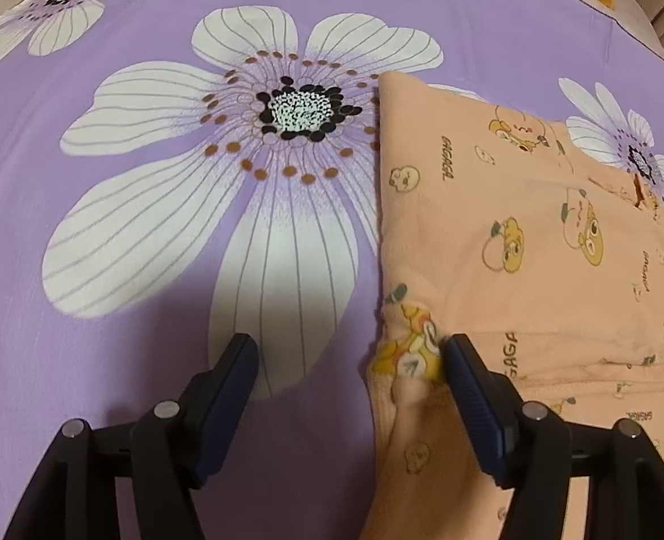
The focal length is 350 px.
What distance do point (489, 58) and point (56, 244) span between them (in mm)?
315

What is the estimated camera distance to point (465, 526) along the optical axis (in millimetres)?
96

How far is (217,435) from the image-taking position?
0.079 metres

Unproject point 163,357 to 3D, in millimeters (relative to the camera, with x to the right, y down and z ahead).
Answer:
(-58, 30, 107)

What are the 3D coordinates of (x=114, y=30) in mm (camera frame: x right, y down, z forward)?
(-153, -159, 161)

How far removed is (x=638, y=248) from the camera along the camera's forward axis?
17.3cm

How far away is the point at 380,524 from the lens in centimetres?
9.3

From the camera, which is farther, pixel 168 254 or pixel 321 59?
pixel 321 59

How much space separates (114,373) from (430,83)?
0.224m

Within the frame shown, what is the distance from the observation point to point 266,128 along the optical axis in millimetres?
151

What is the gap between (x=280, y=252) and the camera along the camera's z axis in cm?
13.0

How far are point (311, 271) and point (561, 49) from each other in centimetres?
41.5

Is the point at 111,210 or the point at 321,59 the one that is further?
the point at 321,59

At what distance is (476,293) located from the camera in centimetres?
12.6

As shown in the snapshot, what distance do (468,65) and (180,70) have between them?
199 mm

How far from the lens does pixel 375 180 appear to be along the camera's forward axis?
0.495 feet

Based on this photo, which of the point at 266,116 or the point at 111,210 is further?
the point at 266,116

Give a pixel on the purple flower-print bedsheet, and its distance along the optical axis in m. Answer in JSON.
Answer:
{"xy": [71, 235], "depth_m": 0.114}
